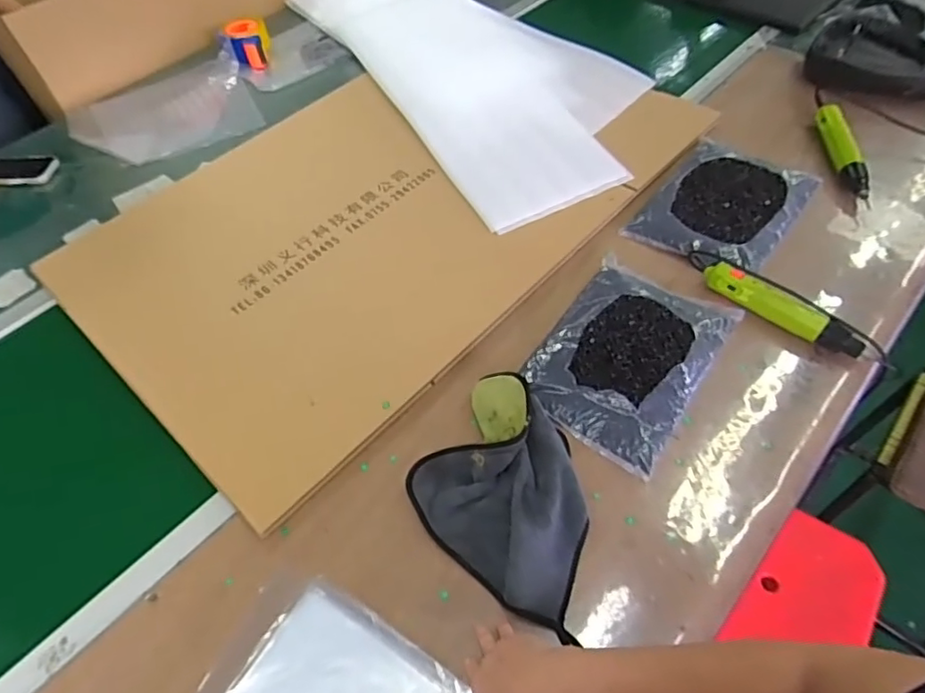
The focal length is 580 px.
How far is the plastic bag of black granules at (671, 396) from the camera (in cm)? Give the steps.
Opposite edges: (664, 289), (577, 438)
True size across the view ~ 24.0 cm
Size in pixels = sqrt((664 - 577)**2 + (438 - 289)**2) = 173 px
Distance = focal length * true size / size in pixels = 580 * 24.0 / 173 = 80.5 cm
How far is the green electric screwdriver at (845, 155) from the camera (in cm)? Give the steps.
Opposite edges: (824, 104), (868, 207)
True size across the view ~ 18.9 cm
Size in pixels = sqrt((868 - 824)**2 + (207 - 104)**2) = 112 px
Distance = focal length * true size / size in pixels = 580 * 18.9 / 112 = 97.9 cm
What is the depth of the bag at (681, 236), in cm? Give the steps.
Opposite edges: (623, 234), (818, 180)
True size across the view ~ 32.6 cm
Size in pixels = sqrt((818 - 623)**2 + (234 - 180)**2) = 202 px
Distance = focal length * true size / size in pixels = 580 * 32.6 / 202 = 93.6 cm
